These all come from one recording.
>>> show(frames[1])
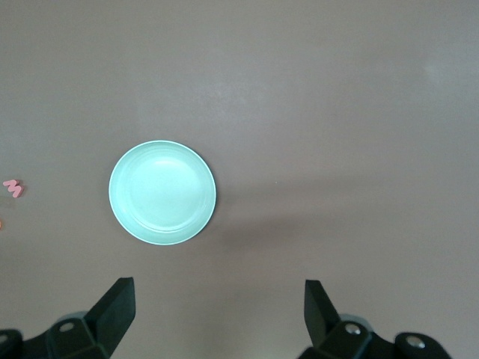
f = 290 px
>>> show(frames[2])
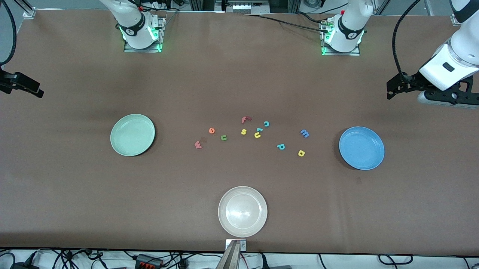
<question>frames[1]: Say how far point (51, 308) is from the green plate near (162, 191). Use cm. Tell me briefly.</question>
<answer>Estimated: 34.4 cm.</answer>
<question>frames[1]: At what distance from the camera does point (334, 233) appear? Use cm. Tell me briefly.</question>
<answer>Roughly 57.6 cm.</answer>
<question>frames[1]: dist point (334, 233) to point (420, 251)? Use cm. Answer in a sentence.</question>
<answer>The distance is about 18.4 cm.</answer>
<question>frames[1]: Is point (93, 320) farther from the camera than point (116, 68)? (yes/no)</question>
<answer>No</answer>
